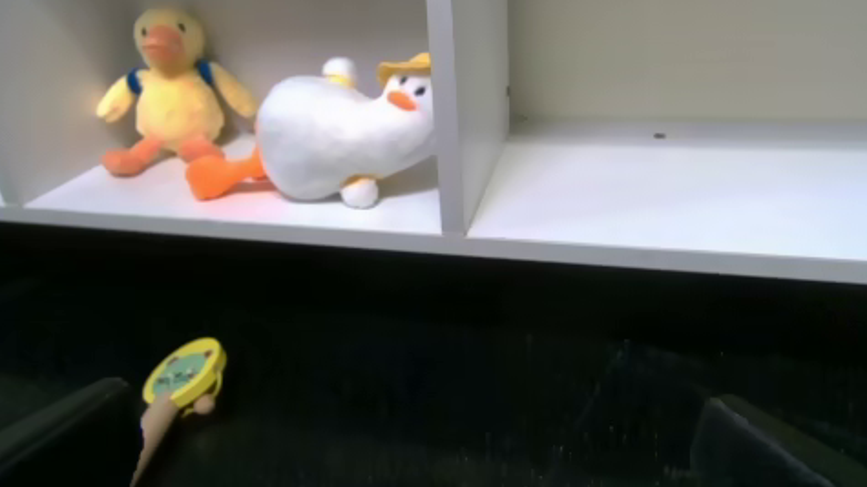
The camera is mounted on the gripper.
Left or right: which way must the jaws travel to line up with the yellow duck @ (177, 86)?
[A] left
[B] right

A

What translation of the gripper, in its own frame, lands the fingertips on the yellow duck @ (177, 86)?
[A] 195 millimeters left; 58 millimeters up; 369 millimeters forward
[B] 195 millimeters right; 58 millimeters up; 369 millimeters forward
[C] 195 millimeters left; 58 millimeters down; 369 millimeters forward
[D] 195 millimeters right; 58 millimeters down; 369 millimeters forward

C

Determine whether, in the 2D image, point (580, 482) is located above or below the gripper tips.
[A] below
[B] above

A

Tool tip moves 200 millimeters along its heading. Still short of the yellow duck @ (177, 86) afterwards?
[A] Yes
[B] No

A

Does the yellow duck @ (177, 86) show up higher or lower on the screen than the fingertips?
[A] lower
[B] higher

B

